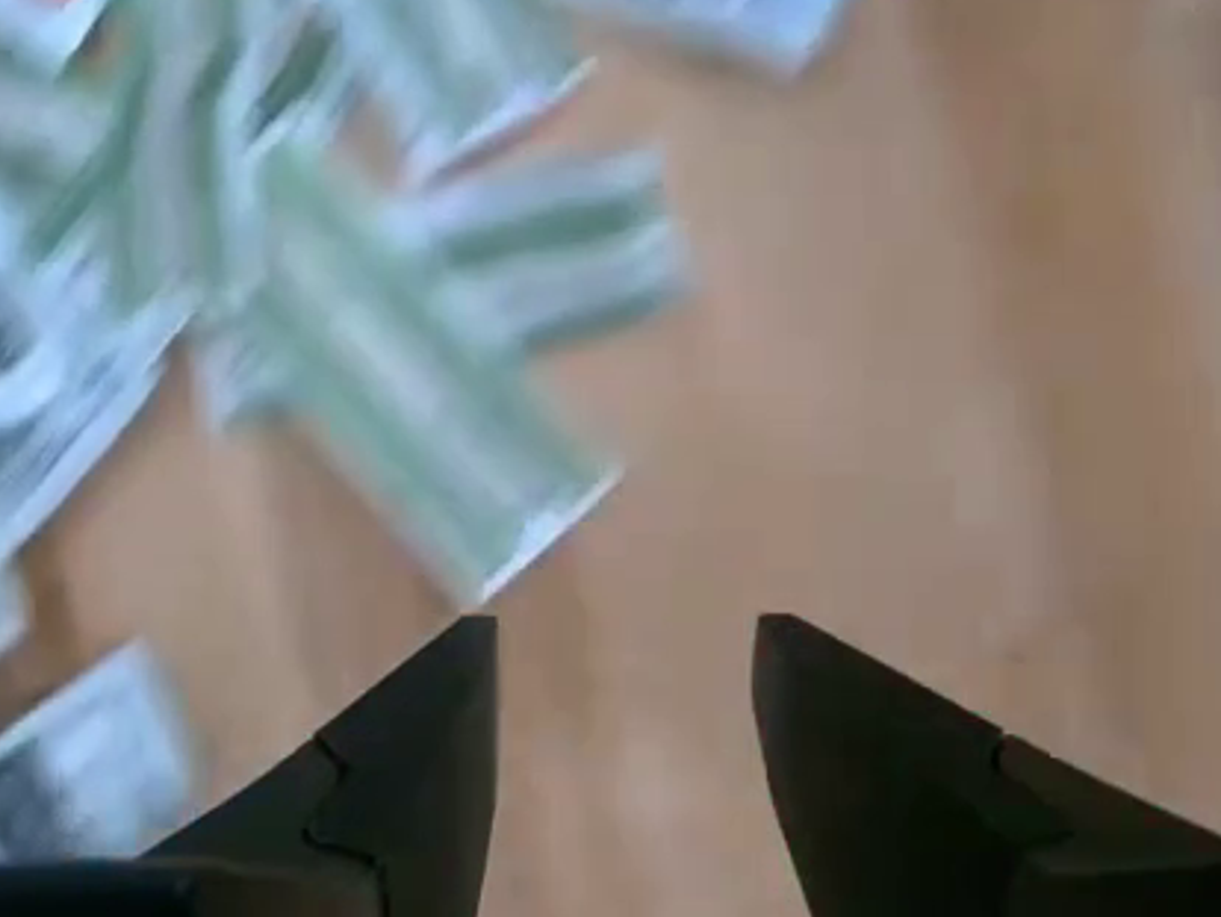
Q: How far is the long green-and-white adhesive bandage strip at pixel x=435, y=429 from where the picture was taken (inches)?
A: 6.8 in
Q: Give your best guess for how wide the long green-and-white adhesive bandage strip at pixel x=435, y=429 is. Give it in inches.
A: 1.4 in
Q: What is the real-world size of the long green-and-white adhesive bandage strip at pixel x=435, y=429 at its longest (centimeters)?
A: 7.8 cm
